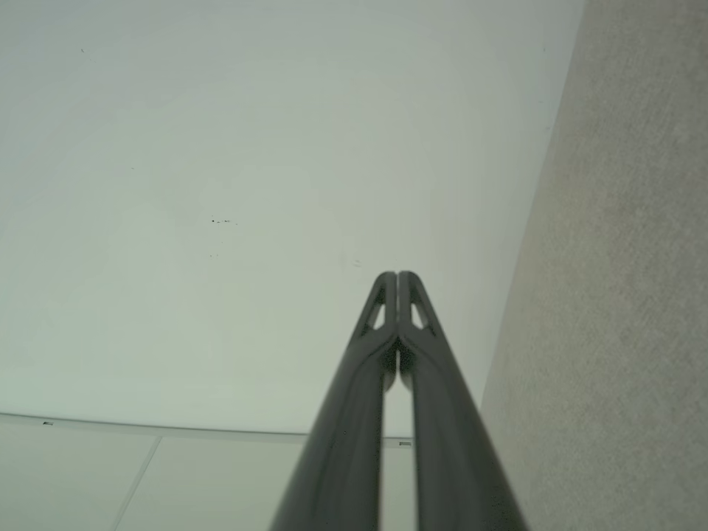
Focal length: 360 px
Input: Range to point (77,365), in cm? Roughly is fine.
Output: Roughly 94 cm.
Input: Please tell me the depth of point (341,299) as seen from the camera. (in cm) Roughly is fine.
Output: Depth: 75 cm.
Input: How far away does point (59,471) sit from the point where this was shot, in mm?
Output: Point (59,471) sits about 852 mm away.
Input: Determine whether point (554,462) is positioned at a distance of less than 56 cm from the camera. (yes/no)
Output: yes
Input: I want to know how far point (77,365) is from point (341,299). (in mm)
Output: It comes to 705 mm.
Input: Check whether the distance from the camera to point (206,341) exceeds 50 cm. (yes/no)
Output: yes
